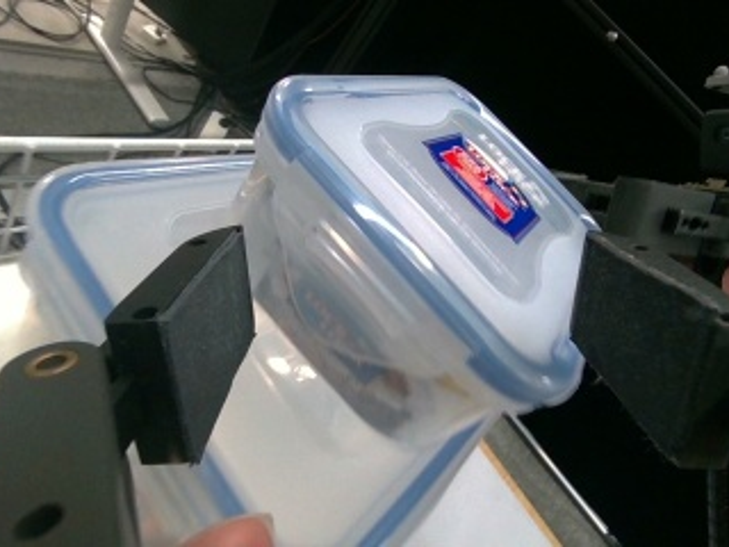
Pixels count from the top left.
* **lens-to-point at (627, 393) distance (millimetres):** 88
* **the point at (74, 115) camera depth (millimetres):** 1364
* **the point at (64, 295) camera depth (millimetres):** 110
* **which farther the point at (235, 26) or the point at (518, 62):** point at (235, 26)
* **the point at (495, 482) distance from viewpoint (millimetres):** 545
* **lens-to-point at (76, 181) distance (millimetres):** 127
